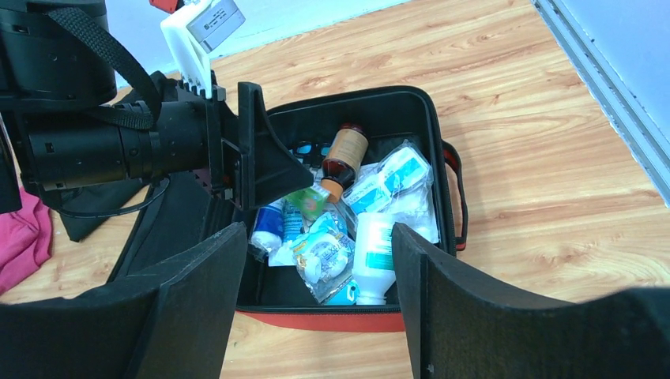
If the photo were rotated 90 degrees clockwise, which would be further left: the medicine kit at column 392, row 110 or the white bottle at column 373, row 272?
the white bottle

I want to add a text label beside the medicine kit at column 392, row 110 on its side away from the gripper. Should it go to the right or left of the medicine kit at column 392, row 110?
right

